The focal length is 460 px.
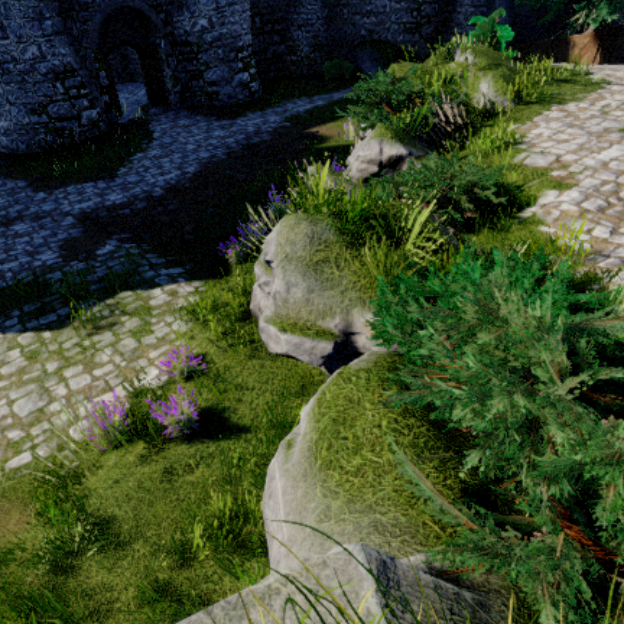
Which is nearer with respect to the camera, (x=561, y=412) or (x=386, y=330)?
(x=561, y=412)

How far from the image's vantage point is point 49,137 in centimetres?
1743

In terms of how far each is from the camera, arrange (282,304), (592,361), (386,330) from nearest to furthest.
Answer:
(592,361)
(386,330)
(282,304)

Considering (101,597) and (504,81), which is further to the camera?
(504,81)

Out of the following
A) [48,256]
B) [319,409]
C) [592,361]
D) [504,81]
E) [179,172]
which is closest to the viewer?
[592,361]

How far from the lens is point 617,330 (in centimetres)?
307

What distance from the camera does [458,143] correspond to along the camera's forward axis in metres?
10.6

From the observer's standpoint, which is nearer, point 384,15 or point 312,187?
point 312,187

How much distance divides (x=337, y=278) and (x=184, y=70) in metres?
19.8

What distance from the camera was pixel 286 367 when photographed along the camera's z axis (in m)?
6.52

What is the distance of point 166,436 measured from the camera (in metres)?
5.66

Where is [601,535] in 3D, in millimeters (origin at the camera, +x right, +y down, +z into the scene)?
(1477, 1159, 2500)

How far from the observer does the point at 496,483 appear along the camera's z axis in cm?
321

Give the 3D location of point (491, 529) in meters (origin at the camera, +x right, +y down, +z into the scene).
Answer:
(0.86, 1.06, 2.29)

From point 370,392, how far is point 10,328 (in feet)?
24.4

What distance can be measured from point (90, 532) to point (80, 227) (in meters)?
9.48

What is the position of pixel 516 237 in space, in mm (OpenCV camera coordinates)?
(2601, -943, 6326)

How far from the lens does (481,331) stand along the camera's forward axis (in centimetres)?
336

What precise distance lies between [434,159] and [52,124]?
53.2 ft

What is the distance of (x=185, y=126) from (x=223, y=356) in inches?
616

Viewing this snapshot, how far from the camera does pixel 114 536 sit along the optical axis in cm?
457

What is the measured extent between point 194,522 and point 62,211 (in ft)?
37.9

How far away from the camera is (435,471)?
124 inches
